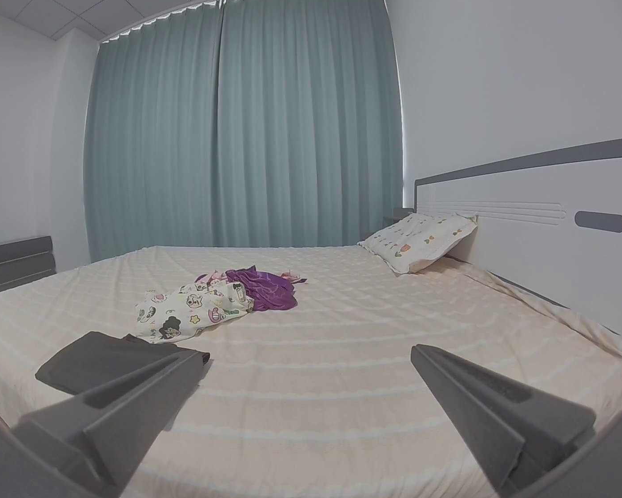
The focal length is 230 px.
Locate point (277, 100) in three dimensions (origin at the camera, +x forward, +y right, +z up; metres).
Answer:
(1.692, -0.271, 1.234)

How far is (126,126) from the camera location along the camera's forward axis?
1726mm

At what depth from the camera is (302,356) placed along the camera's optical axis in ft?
1.43

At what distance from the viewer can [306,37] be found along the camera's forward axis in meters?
1.56

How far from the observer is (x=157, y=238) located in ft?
6.34

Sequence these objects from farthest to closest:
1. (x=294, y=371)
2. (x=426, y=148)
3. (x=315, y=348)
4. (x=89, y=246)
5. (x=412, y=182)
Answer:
1. (x=89, y=246)
2. (x=412, y=182)
3. (x=426, y=148)
4. (x=315, y=348)
5. (x=294, y=371)

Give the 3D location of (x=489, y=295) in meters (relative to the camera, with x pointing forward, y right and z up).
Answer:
(0.647, 0.590, -0.158)

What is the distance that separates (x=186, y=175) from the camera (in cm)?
181.1

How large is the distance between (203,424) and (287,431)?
119 mm

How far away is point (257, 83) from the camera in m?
1.66

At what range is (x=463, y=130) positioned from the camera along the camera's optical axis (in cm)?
91.0

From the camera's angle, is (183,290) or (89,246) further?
(89,246)

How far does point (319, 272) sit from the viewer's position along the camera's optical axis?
987 millimetres

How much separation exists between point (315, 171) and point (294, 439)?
1.78 metres

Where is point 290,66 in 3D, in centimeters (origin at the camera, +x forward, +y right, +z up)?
(163.0, -16.6, 155.8)

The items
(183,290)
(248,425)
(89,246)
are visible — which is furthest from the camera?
(89,246)

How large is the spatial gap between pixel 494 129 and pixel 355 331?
0.92 metres

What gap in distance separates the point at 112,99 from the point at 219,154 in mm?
1569

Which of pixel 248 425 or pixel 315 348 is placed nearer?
pixel 248 425

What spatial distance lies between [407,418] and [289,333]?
311 millimetres

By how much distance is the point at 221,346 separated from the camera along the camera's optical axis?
0.46 meters

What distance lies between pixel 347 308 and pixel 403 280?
0.32 meters

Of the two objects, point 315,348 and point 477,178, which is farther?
point 477,178
